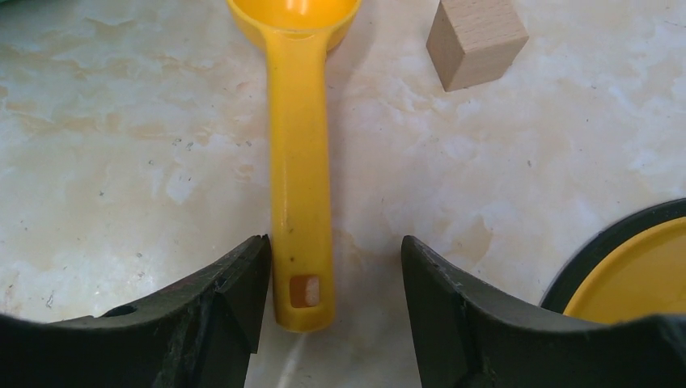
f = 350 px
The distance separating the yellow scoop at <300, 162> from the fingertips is 1.5 inches.
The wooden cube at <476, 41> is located 4.1 inches from the end effector's fingertips.
